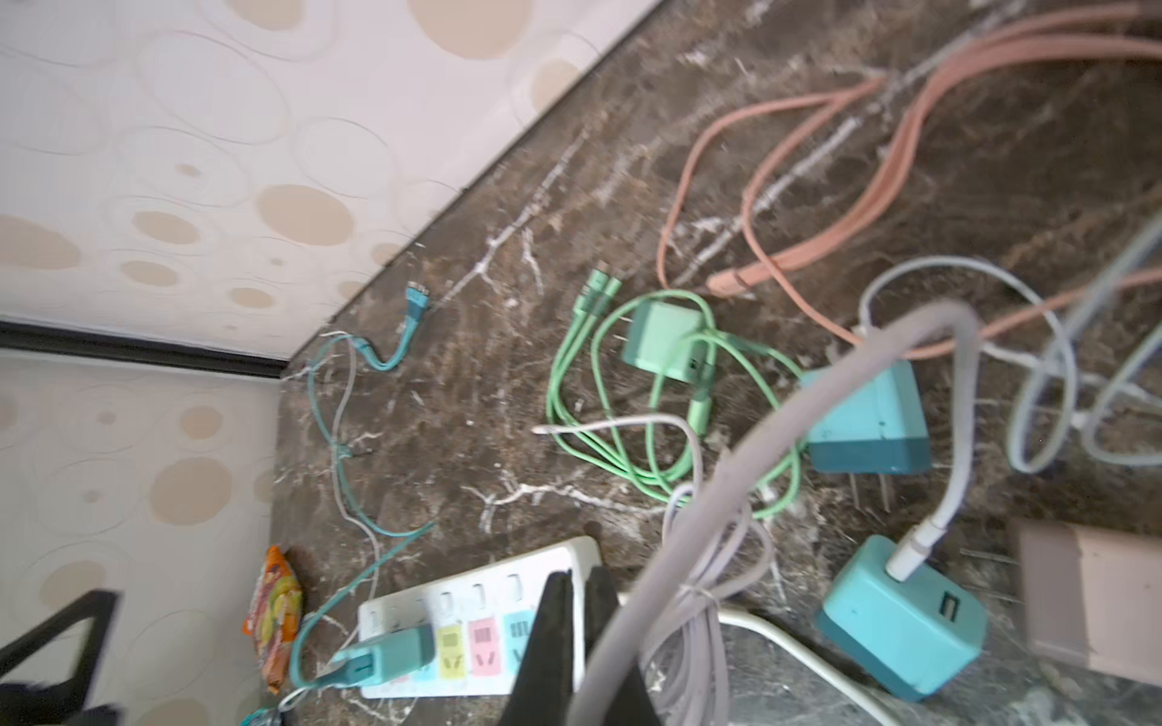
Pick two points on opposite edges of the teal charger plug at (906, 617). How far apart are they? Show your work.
Actual span ≈ 4.7 cm
Edge pixels: (865, 669), (941, 574)
Span in pixels = √((941 − 865)² + (669 − 574)²) = 122 px
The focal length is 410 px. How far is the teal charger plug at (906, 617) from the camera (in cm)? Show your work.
Distance from the camera = focal length × actual span / span in pixels = 410 × 4.7 / 122 = 15.8 cm
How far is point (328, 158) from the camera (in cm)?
44.9
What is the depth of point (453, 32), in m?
0.359
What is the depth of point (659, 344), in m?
0.248
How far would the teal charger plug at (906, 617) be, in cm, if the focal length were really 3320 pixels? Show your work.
Distance from the camera = focal length × actual span / span in pixels = 3320 × 4.7 / 122 = 127.9 cm
